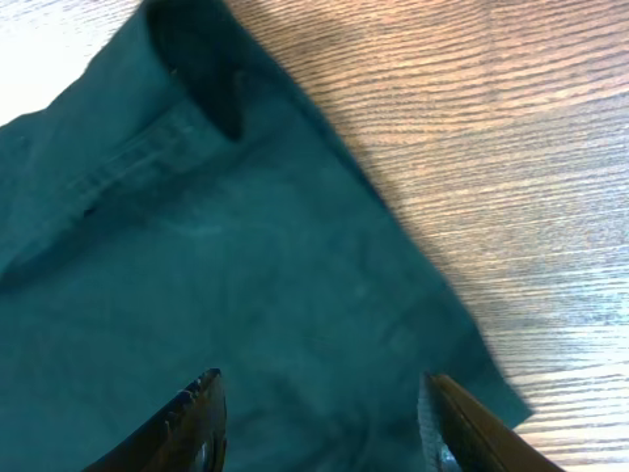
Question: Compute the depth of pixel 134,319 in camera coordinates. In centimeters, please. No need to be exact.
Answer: 24 cm

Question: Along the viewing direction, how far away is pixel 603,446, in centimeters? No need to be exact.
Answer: 20 cm

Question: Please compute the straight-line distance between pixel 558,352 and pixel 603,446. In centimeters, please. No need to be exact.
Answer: 5 cm

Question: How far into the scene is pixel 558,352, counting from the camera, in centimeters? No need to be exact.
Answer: 19 cm

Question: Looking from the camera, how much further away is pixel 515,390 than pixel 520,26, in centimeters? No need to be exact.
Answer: 3 cm

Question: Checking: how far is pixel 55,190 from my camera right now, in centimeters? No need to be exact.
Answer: 22 cm

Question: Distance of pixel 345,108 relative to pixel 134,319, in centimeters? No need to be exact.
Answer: 16 cm

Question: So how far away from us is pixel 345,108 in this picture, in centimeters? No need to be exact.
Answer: 19 cm

